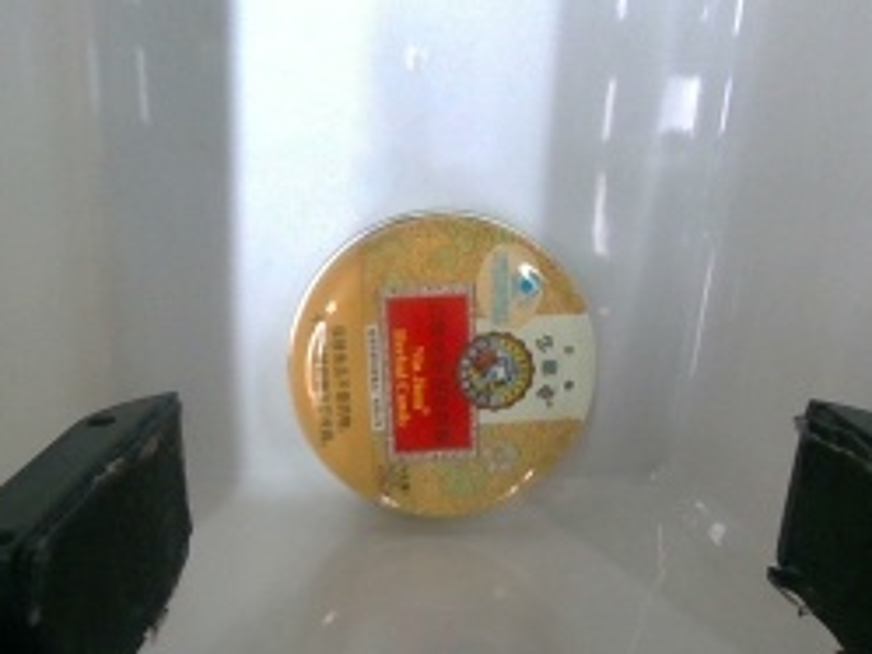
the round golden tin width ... 3 inches
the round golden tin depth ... 7 inches
